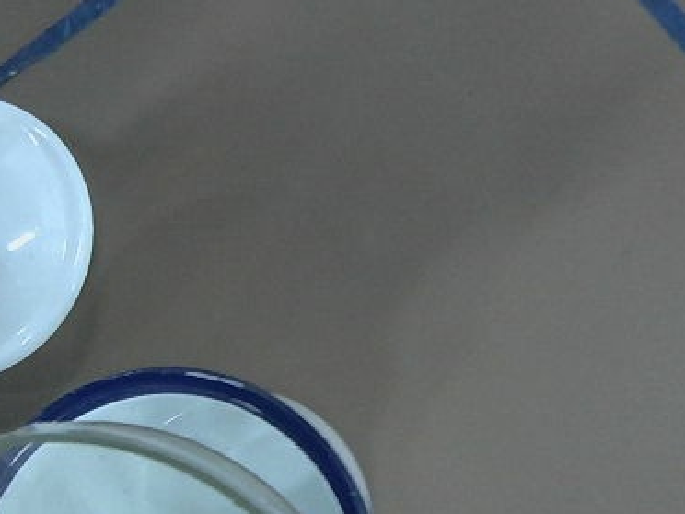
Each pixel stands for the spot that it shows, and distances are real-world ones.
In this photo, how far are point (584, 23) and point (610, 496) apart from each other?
0.170 metres

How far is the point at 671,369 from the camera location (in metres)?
0.300

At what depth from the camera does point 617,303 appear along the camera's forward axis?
11.97 inches

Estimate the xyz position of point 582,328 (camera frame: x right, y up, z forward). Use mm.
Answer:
(85, -25, 304)

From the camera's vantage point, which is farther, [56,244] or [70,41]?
[70,41]

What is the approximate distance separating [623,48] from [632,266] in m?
0.080

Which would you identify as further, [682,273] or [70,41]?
[70,41]

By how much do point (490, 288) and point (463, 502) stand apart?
7.6 cm

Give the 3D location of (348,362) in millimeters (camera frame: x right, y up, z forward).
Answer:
(2, -38, 309)

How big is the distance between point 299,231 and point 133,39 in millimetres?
101

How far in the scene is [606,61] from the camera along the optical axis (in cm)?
31.7

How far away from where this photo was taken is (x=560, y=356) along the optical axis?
303 mm

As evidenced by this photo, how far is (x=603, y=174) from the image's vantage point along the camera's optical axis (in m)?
0.311

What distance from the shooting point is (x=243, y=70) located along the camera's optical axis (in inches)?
12.88

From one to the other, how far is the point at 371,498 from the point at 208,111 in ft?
0.510

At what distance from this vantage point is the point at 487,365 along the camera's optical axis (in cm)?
30.5

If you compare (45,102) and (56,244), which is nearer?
(56,244)

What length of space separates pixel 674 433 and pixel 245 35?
0.698ft

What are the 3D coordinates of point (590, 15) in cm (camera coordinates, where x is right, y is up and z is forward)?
(9.1, 8.9, 31.9)

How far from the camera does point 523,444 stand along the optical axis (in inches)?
11.81

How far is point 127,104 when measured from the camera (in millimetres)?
329
